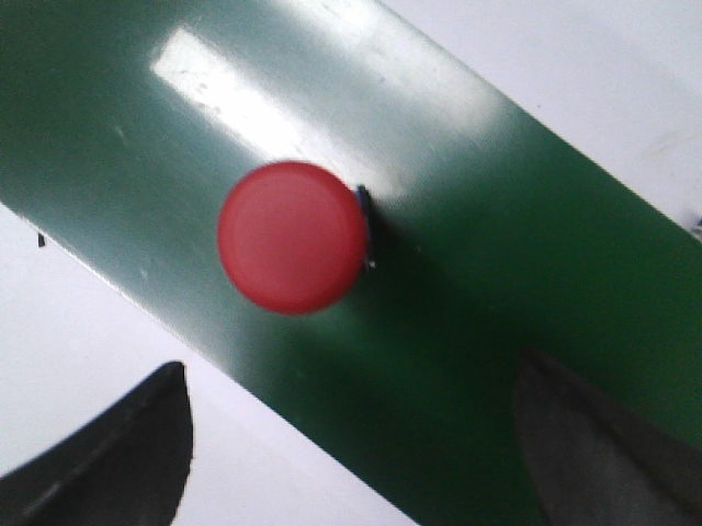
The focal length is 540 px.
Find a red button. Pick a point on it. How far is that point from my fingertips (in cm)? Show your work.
Where the fingertips would meet: at (361, 398), depth ≈ 11.7 cm
Red button: at (291, 229), depth ≈ 9.6 cm
Forward = object depth − fingertip depth = 9.6 − 11.7 = -2.1 cm
Right of the fingertips ≈ -1.3 cm
Down from the fingertips ≈ -3.6 cm
Straight-line distance = √(forward² + right² + down²) = √((-2.1)² + (-1.3)² + (-3.6)²) = 4.4 cm
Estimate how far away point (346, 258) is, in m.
0.096
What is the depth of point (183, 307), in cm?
21.0
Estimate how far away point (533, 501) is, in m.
0.206
